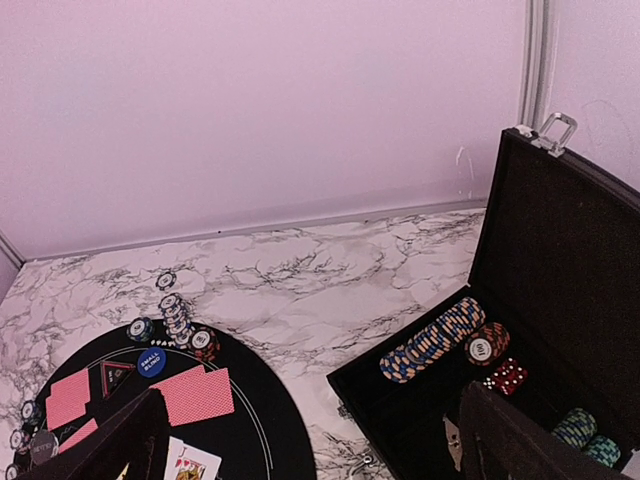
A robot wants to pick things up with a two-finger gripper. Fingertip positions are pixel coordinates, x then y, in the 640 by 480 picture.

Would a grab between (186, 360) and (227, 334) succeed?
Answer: Yes

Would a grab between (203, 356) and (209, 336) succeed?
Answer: No

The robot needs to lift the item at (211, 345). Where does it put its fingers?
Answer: [[188, 359], [221, 331]]

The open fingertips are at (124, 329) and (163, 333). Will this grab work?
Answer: Yes

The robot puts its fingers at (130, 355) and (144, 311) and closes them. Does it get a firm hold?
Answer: Yes

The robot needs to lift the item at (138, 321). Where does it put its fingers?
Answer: [[130, 346], [157, 317]]

